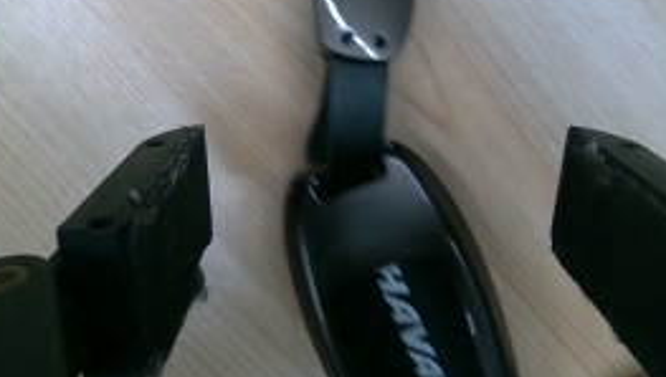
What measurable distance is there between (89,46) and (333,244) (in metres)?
0.070

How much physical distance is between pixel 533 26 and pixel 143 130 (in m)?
0.092

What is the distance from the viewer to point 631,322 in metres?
0.079

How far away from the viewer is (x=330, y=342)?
0.399 ft

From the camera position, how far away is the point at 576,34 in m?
0.122

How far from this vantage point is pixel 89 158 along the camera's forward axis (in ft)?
0.418

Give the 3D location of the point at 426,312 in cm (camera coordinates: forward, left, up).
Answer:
(12.1, -2.0, -2.6)

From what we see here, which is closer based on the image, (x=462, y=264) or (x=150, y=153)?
(x=150, y=153)

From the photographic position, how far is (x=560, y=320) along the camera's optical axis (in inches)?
5.45

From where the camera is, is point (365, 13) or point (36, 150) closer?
point (365, 13)

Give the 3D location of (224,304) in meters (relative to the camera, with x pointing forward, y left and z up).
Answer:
(0.137, 0.026, -0.028)

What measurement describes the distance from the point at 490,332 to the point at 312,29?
7.8 centimetres

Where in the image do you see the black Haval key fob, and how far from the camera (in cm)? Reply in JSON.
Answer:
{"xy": [398, 297], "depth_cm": 11.9}

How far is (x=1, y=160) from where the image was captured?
127 millimetres

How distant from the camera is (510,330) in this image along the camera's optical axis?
0.456 ft

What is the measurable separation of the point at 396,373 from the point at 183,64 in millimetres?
84

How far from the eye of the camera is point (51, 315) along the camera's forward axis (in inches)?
2.38
